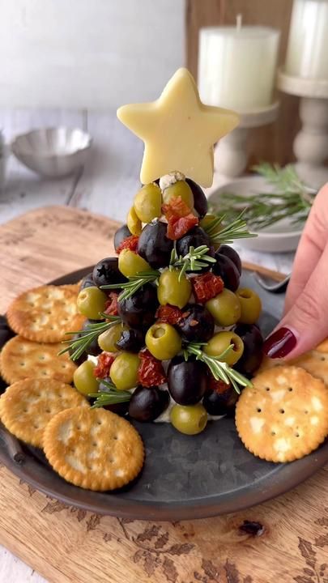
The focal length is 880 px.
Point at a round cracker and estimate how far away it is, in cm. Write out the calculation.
Pixel: (93, 448)
Opposite edges: (44, 432), (142, 465)
Span in pixels = √((142 − 44)² + (465 − 432)²) = 103 px
Actual span ≈ 5.4 cm
Depth = focal length × actual span ÷ span in pixels = 880 × 5.4 ÷ 103 = 46.1 cm
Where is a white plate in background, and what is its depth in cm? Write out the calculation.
Pixel: (269, 234)
Opposite edges: (230, 181), (288, 250)
Span in pixels = √((288 − 230)² + (250 − 181)²) = 90 px
Actual span ≈ 6.7 cm
Depth = focal length × actual span ÷ span in pixels = 880 × 6.7 ÷ 90 = 65.5 cm
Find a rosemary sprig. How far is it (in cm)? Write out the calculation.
Pixel: (273, 201)
Opposite edges: (219, 210), (314, 189)
Span in pixels = √((314 − 219)² + (210 − 189)²) = 97 px
Actual span ≈ 7.2 cm
Depth = focal length × actual span ÷ span in pixels = 880 × 7.2 ÷ 97 = 65.3 cm
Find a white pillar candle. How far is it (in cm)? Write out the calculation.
Pixel: (237, 66)
Opposite edges: (231, 108), (244, 26)
Span in pixels = √((244 − 231)² + (108 − 26)²) = 83 px
Actual span ≈ 6.8 cm
Depth = focal length × actual span ÷ span in pixels = 880 × 6.8 ÷ 83 = 72.1 cm
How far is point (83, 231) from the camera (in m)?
0.68
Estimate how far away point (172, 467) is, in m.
0.47
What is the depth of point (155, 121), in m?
0.46
